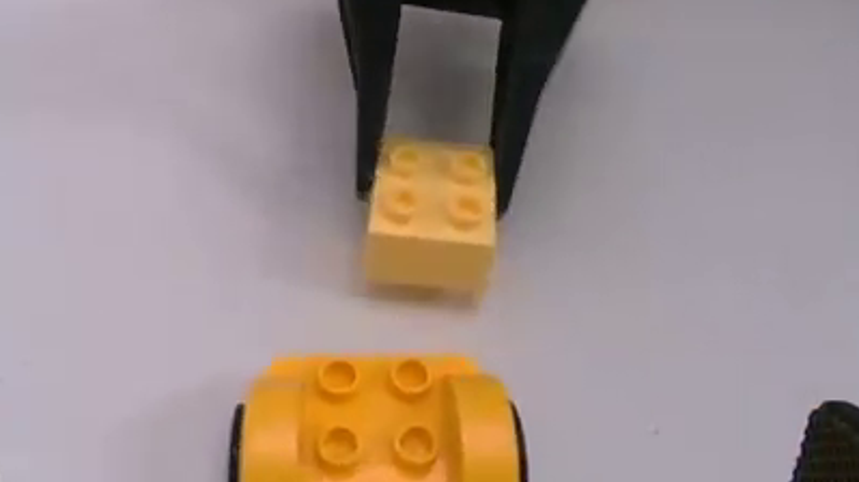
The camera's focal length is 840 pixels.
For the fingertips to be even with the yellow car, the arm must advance 5.5 centimetres.
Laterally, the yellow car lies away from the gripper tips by 0.4 centimetres left.
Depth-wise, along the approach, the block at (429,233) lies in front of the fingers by 11.1 centimetres.
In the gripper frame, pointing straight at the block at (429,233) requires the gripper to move down.
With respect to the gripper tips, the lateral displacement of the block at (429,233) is 0.9 centimetres right.
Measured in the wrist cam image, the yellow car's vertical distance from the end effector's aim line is 6.3 centimetres down.
